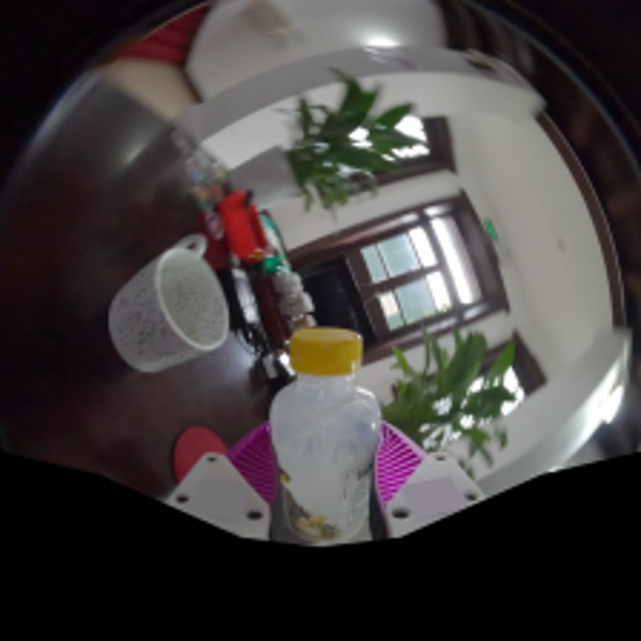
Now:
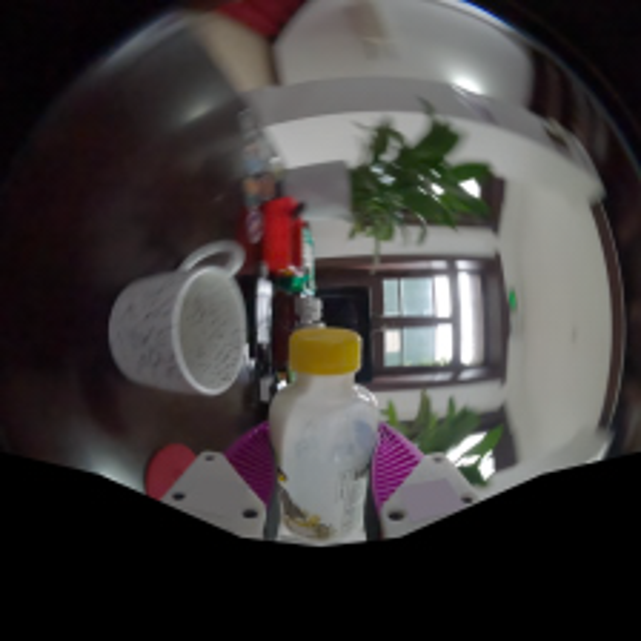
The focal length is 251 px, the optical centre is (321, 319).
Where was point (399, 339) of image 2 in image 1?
[395, 300]
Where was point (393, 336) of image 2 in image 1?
[388, 299]
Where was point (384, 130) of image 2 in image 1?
[304, 107]
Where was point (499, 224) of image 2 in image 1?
[455, 162]
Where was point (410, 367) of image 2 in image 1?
[414, 323]
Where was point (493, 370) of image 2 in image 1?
[495, 302]
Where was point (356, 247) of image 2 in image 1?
[325, 227]
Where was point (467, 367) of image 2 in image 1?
[469, 307]
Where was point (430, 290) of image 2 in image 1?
[409, 245]
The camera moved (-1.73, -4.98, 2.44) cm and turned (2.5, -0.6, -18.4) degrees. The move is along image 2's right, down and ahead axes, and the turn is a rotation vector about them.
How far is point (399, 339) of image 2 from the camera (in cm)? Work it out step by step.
In image 1: (395, 300)
Lens distortion: small
Without the rotation = (395, 300) rotated by (-2.5, 0.6, 18.4) degrees = (398, 336)
Shift in y = 336 - 339 = -3 px, too small to triangulate
Depth by eye ≈ 355.1 cm
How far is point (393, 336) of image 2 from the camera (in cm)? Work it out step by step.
In image 1: (388, 299)
Lens distortion: small
Without the rotation = (388, 299) rotated by (-2.5, 0.6, 18.4) degrees = (392, 332)
Shift in y = 332 - 336 = -4 px, too small to triangulate
Depth by eye ≈ 357.5 cm
